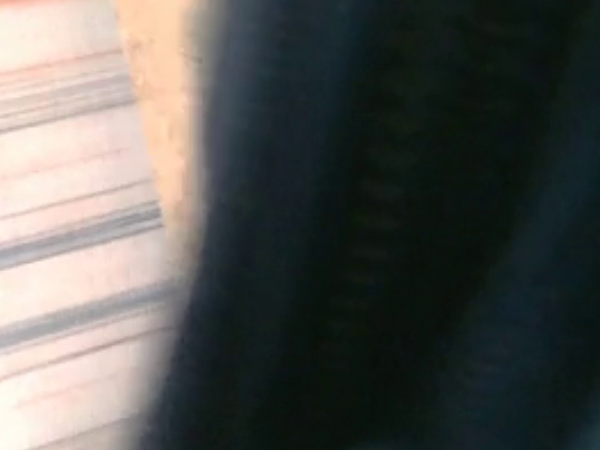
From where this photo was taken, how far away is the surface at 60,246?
77.5 centimetres
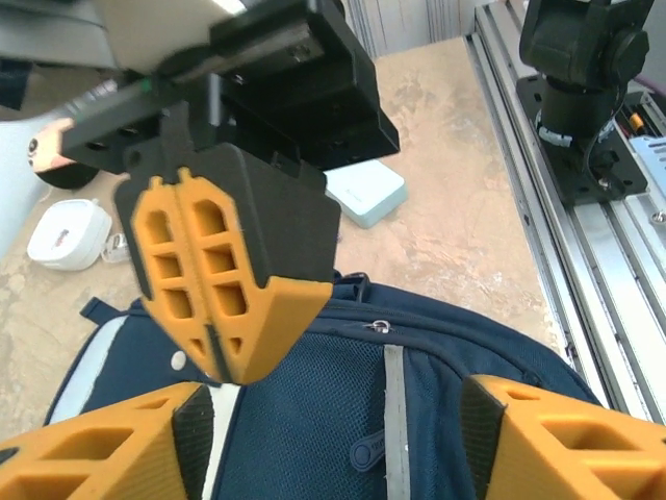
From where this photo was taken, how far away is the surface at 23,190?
67.8 centimetres
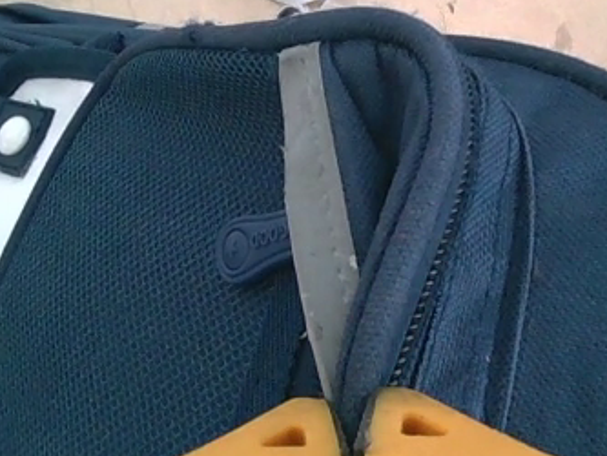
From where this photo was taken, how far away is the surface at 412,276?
10.0 centimetres
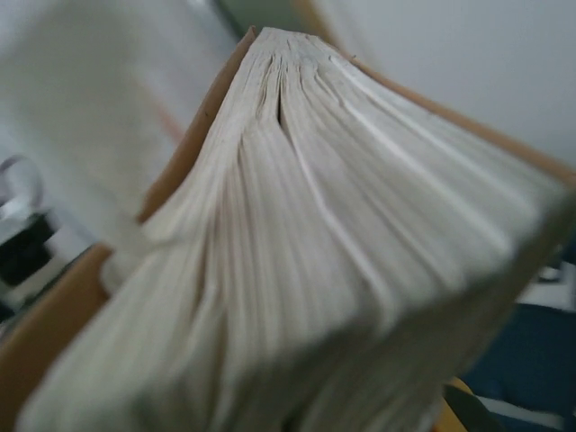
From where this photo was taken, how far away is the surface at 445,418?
5.4 centimetres
